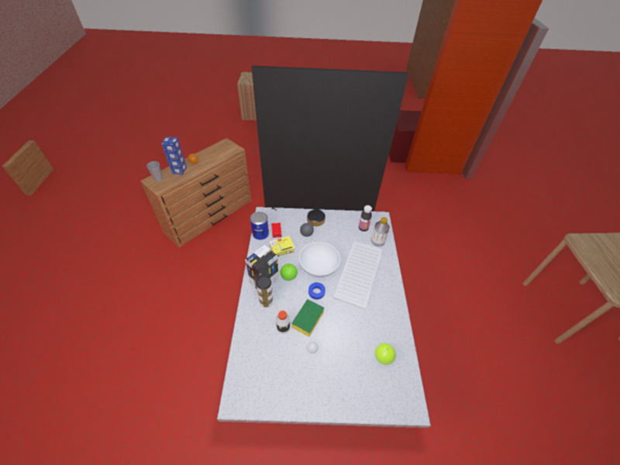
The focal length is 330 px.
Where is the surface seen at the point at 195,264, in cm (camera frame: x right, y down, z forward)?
(-73.7, 20.7, 212.9)

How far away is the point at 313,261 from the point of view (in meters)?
1.37

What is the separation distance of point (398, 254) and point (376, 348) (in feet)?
4.02

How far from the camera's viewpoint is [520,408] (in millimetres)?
1623

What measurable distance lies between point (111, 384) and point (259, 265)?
3.703 feet

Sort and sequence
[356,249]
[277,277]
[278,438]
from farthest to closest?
[278,438], [356,249], [277,277]

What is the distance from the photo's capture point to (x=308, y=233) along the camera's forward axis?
4.680ft

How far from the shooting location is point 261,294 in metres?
1.16

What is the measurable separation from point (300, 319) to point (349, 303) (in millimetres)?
204

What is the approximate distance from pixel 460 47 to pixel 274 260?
74.67 inches

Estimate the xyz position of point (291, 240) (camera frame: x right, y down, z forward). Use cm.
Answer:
(-8.0, 3.6, 145.0)

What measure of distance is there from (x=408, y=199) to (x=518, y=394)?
1.46 meters

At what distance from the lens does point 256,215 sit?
139.1 cm

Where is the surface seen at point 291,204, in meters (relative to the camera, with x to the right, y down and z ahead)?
(-0.108, -0.163, 1.957)

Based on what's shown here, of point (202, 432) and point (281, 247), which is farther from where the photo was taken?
point (202, 432)

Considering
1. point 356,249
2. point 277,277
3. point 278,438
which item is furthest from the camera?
point 278,438

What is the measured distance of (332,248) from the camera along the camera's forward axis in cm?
135.7

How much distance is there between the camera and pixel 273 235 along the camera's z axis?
4.732 ft

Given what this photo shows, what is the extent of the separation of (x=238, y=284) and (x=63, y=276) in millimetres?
1078

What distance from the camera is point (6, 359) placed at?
5.574 feet

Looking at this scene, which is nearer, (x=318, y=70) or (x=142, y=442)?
(x=318, y=70)

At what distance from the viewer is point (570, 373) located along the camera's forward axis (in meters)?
1.75
